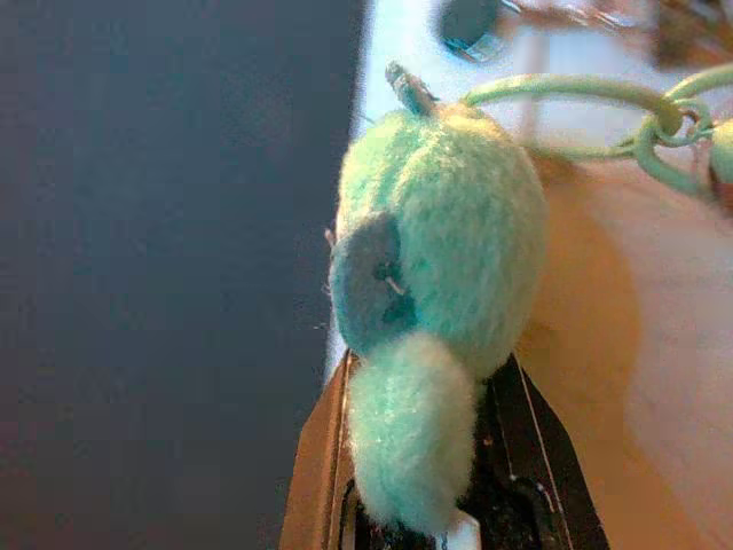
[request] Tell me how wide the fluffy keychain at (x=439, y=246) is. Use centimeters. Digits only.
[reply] 3.1
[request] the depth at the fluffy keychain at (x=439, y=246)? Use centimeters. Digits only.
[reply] 6.5
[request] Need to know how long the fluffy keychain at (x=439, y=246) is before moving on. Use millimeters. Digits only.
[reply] 67
